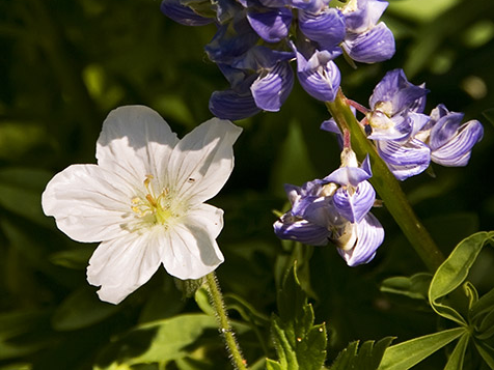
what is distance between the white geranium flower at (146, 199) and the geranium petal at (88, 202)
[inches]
Around 0.4 in.
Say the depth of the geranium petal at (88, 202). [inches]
Around 8.2 in.
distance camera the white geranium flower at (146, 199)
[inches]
Around 8.3 in.
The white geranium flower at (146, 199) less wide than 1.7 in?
Yep.
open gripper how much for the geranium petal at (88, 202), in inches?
Around 0.5 in.
